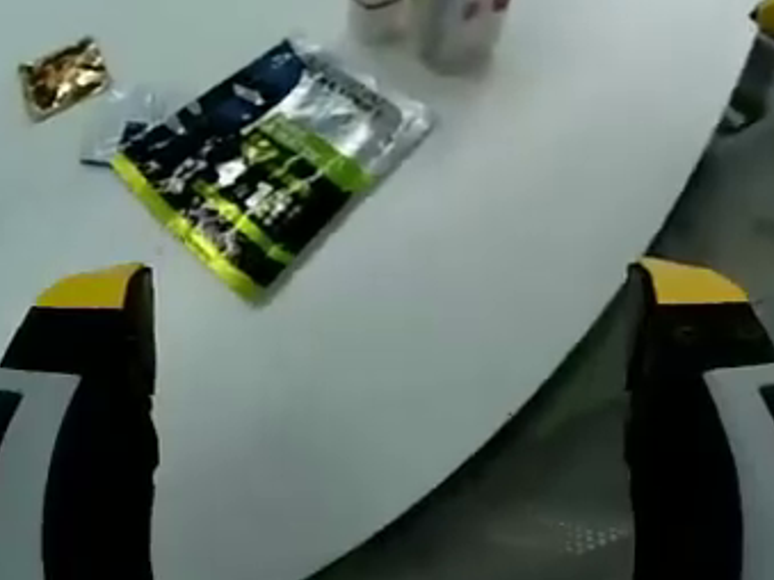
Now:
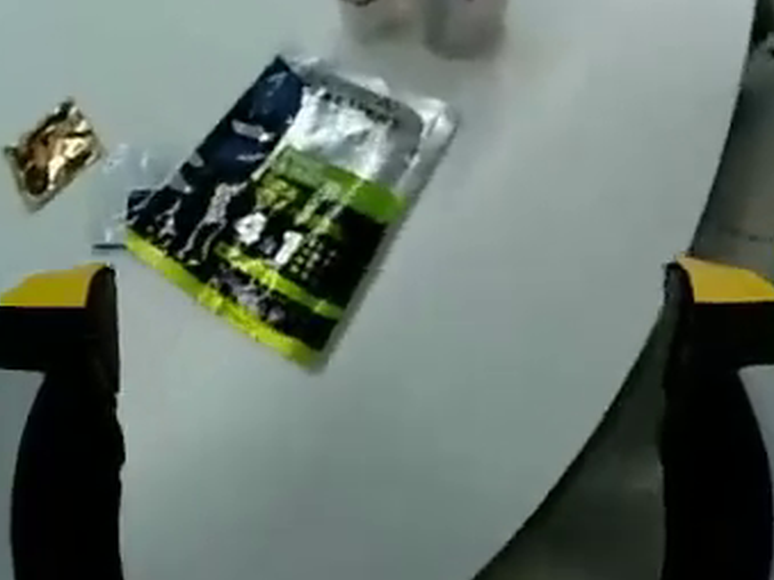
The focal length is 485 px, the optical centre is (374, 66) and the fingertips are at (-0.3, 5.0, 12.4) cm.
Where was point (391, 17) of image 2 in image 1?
[393, 28]
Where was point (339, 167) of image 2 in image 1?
[320, 139]
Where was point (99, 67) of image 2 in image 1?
[122, 16]
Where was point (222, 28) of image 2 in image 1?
[241, 7]
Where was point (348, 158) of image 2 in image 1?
[331, 133]
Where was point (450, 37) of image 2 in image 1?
[443, 55]
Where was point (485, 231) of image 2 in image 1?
[439, 219]
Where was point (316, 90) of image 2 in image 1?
[314, 73]
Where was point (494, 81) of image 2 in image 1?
[474, 97]
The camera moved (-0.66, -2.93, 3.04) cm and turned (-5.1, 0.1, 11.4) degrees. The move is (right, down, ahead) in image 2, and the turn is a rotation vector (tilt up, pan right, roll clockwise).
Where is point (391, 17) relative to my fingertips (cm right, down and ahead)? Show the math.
Same point in image 1: (393, 28)
Lens distortion: small
Corrected for the turn = (393, 28) rotated by (5.1, -0.1, -11.4) degrees = (380, -19)
Parallax in y = -19 − 17 = -36 px
Pixels from centre = -19 − 66 = -85 px
Depth = (focal length × move down − pixels from centre × move ahead) ÷ parallax = (485 × (-2.93) − (-85) × 3.04) ÷ (-36) = (-1421.05 − (-258.4)) ÷ (-36) = -1162.65 ÷ (-36) = 32.3 cm
Right of the camera = (x − centre x) × depth ÷ focal length = (391 − 374) × 32.3 ÷ 485 = 1.1 cm
Down from the camera = (y − centre y) × depth ÷ focal length = (17 − 66) × 32.3 ÷ 485 = -3.3 cm
Offset = (right, down, depth) − fingertips = (1.1, -3.3, 32.3) − (-0.3, 5.0, 12.4) = (1.4, -8.3, 19.9) cm
Between the fingers? no
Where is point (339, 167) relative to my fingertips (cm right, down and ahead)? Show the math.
Same point in image 1: (320, 139)
Lens distortion: small
Corrected for the turn = (320, 139) rotated by (5.1, -0.1, -11.4) degrees = (331, 105)
Parallax in y = 105 − 167 = -62 px
Pixels from centre = 105 − 66 = 39 px
Depth = (focal length × move down − pixels from centre × move ahead) ÷ parallax = (485 × (-2.93) − 39 × 3.04) ÷ (-62) = (-1421.05 − 118.56) ÷ (-62) = -1539.61 ÷ (-62) = 24.8 cm
Right of the camera ≈ -1.9 cm
Down from the camera ≈ 5.3 cm
Offset = (right, down, depth) − fingertips = (-1.9, 5.3, 24.8) − (-0.3, 5.0, 12.4) = (-1.6, 0.3, 12.4) cm
Between the fingers? no
